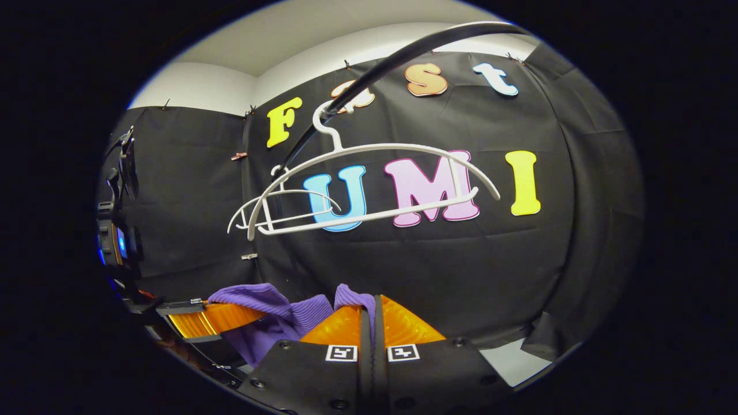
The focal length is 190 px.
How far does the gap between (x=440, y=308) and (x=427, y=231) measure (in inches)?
17.55

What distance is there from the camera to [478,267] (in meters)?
0.660

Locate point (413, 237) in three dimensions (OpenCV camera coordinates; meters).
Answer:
(0.175, 0.119, 0.735)

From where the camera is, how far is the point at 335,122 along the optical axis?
793 millimetres

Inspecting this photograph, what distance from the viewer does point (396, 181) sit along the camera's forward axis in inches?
28.75

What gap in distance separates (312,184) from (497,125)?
90.8 cm

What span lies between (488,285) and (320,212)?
0.877 metres

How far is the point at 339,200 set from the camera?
0.823 metres

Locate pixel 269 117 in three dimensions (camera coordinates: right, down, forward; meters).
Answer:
(-0.641, -0.680, 0.899)

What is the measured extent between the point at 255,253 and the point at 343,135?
0.987m

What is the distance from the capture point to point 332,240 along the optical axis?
2.802 ft

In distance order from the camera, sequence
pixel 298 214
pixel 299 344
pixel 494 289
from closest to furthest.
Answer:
pixel 299 344
pixel 494 289
pixel 298 214

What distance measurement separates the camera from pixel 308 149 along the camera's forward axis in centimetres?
85.6

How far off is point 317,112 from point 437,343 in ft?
0.990

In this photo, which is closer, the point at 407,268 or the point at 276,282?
the point at 407,268

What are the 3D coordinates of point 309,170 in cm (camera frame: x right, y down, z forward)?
(-29.8, -23.0, 85.5)

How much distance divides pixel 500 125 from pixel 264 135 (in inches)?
49.85

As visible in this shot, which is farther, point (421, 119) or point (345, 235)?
point (345, 235)

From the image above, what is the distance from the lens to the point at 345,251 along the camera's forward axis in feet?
2.758

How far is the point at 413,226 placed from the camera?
2.391 ft

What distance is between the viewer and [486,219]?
630 mm

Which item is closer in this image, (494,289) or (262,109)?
(494,289)

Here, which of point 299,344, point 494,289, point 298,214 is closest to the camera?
point 299,344
